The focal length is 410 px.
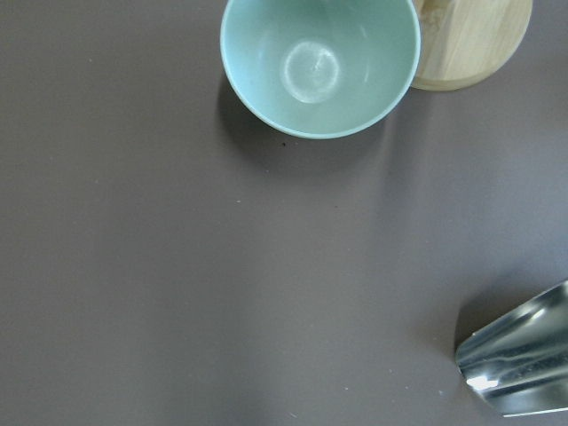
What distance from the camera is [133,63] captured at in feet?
1.083

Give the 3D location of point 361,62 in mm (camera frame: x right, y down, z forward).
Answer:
(60, -117, 322)

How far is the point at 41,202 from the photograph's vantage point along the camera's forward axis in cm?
32.6

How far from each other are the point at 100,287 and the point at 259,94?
195 mm

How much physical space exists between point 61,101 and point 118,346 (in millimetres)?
201

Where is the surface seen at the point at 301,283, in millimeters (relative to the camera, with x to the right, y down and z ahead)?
(13, 57, 327)

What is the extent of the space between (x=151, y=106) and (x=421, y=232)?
23.9 centimetres

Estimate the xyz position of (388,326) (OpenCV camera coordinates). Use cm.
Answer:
(8.2, 9.1, 32.7)

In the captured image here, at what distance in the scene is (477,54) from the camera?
0.332m

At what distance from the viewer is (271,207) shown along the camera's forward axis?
32.9 cm

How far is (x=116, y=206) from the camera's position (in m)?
0.327

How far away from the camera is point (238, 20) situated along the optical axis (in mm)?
294

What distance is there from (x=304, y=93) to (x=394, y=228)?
13.0 centimetres

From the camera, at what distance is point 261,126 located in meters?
0.331

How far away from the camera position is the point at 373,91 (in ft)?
1.007

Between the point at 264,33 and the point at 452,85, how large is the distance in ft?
0.514

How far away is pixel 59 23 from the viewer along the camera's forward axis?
1.083 ft
